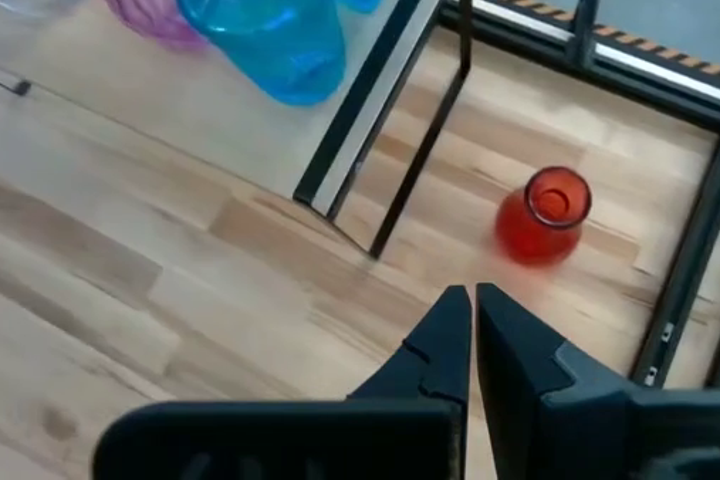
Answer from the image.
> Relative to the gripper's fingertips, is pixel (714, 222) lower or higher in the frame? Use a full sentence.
Pixel (714, 222) is higher in the frame.
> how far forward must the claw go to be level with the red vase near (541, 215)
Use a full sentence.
The forward offset of the red vase near (541, 215) from the gripper's fingertips along the approach axis is 19.3 cm.
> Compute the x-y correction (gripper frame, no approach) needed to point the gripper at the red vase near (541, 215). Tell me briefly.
It's 6.4 cm to the right and 4.5 cm down.
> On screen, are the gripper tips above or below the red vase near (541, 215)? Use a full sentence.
The gripper tips appear below the red vase near (541, 215) in the image.
